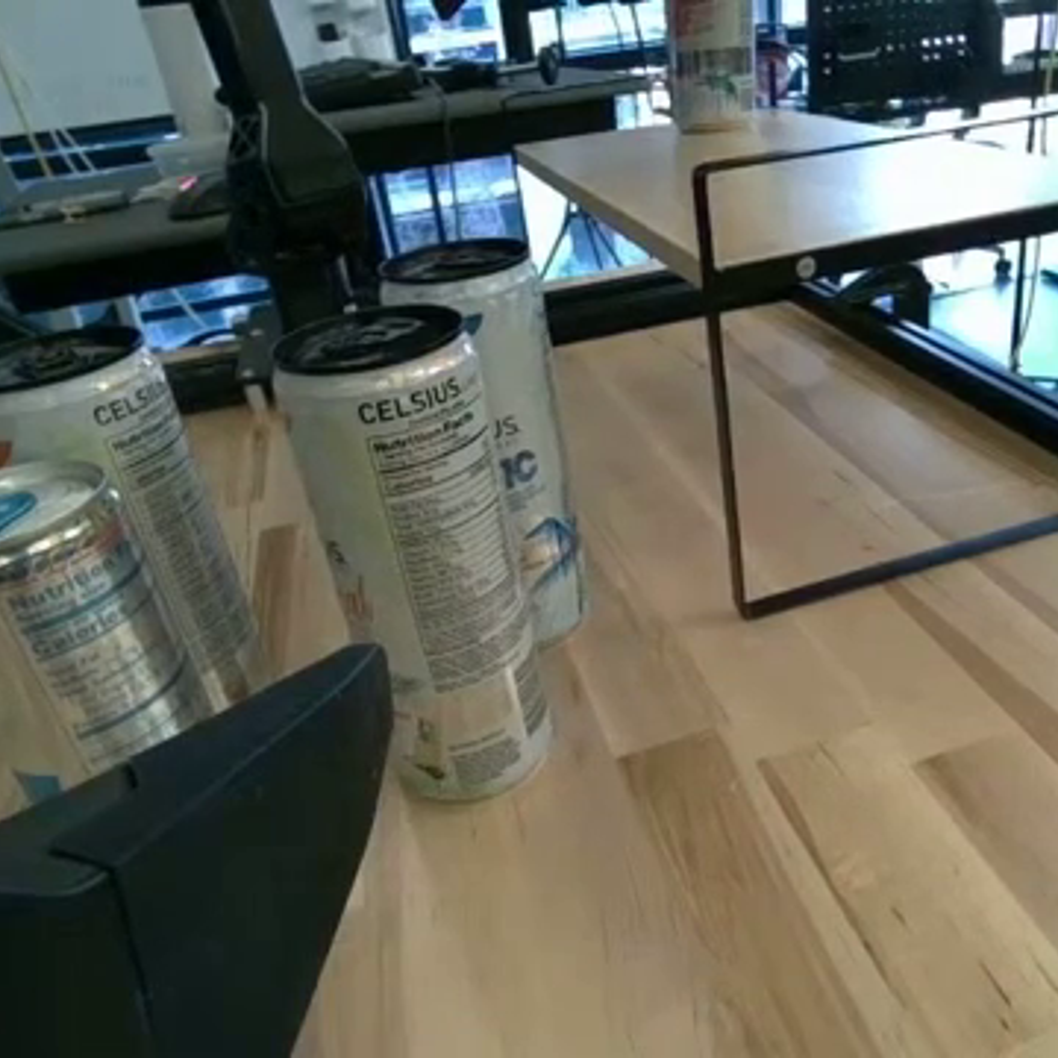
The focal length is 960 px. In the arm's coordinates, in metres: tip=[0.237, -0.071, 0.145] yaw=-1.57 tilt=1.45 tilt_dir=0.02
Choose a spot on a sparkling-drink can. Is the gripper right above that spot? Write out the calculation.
Sparkling-drink can: at (22, 571)
Spot straight below the gripper: below the image
Gap right in the image ≈ -0.173 m
Gap up in the image ≈ 0.110 m
Image right, in the arm's axes = (cos(yaw), sin(yaw)) = (cos(-1.57), sin(-1.57)) = (0.001, -1.000)
Image up, in the arm's axes = (-sin(yaw), cos(yaw)) = (1.000, 0.001)
Move = gap right × image right + gap up × image up = -0.173 × (0.001, -1.000) + 0.110 × (1.000, 0.001) = (0.110, 0.173) m
Goal = tip + move = (0.237, -0.071) + (0.110, 0.173) = (0.347, 0.102) m
Distance to move = √(0.110² + 0.173²) = 0.205 m
Lined up (within 0.02 m)? 0.205 ≥ 0.02, so no
